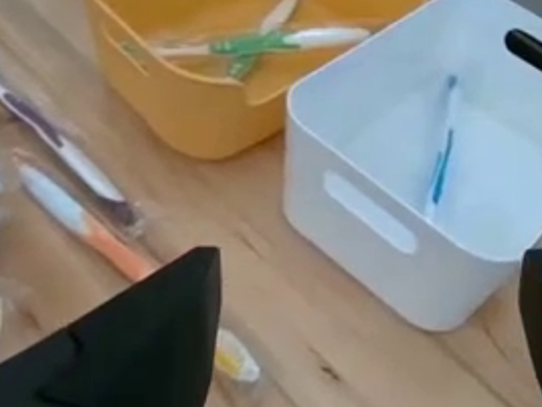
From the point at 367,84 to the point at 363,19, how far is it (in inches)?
3.99

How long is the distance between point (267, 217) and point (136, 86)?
0.350 ft

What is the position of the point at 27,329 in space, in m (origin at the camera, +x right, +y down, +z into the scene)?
(-0.113, 0.058, 0.317)

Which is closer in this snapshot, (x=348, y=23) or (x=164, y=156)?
(x=164, y=156)

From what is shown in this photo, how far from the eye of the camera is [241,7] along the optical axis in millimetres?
486

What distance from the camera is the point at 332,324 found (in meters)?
0.34

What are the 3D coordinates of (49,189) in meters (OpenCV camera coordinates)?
(-0.118, -0.008, 0.360)

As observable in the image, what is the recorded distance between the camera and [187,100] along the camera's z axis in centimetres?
34.7

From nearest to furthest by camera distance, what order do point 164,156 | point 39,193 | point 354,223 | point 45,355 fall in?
point 45,355, point 354,223, point 39,193, point 164,156

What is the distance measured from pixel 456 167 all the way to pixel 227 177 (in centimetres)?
14.4

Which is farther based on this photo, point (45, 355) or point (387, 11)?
point (387, 11)

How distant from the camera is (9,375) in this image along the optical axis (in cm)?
6.7

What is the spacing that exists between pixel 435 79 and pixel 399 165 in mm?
77

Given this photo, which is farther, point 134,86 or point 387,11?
point 387,11

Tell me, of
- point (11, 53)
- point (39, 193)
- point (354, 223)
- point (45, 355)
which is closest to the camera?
point (45, 355)

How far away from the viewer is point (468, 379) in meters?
0.33

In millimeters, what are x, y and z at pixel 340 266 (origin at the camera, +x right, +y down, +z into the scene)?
(38, 34, 358)

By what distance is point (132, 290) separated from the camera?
0.09 m

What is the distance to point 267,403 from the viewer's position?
0.31m

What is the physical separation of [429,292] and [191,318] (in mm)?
244

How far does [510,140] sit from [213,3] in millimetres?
231

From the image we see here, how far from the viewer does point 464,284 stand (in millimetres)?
296

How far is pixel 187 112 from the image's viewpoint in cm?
35.6
